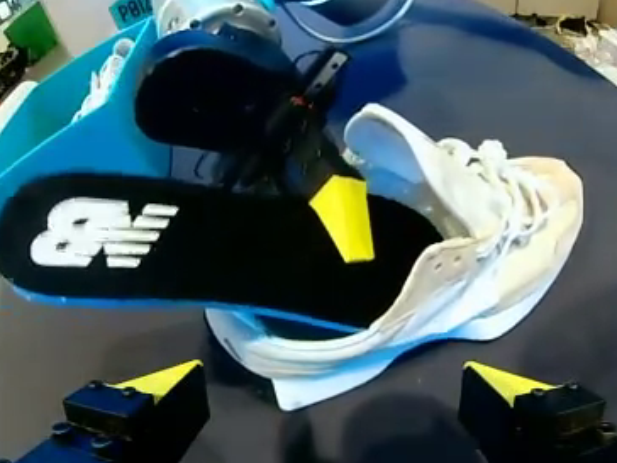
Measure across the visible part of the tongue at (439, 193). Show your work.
True size ≈ 9.4 cm
Edge pixels: (348, 125), (491, 232)
Apparent size = √((491 − 348)² + (232 − 125)²) = 179 px
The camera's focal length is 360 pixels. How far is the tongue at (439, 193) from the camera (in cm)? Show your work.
Distance = focal length × true size ÷ apparent size = 360 × 9.4 ÷ 179 = 18.9 cm
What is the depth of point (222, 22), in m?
0.22
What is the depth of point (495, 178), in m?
0.20
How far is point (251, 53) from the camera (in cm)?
18.8
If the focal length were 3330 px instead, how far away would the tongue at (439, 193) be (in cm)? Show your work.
Distance = focal length × true size ÷ apparent size = 3330 × 9.4 ÷ 179 = 174.9 cm
